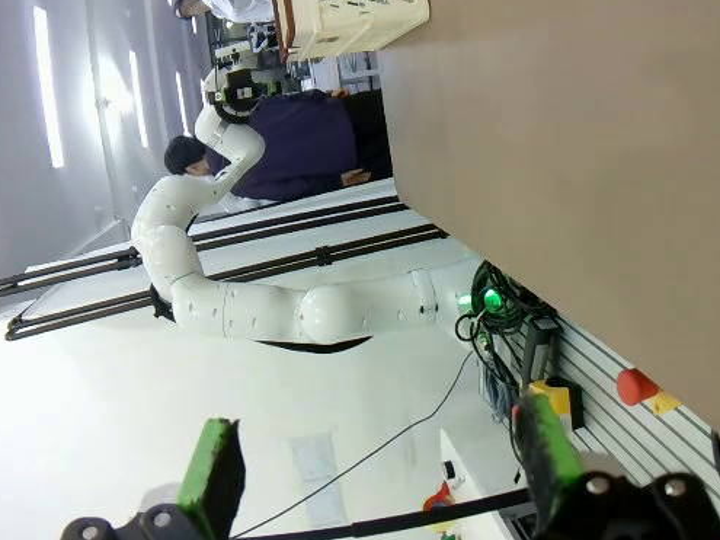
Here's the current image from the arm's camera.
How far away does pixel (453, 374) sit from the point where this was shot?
roughly 227.0cm
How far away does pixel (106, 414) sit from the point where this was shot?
roughly 194.4cm
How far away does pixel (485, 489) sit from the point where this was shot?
roughly 103.2cm
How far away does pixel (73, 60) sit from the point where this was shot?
roughly 313.1cm
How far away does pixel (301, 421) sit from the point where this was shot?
roughly 217.6cm
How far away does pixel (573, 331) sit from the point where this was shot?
roughly 75.5cm
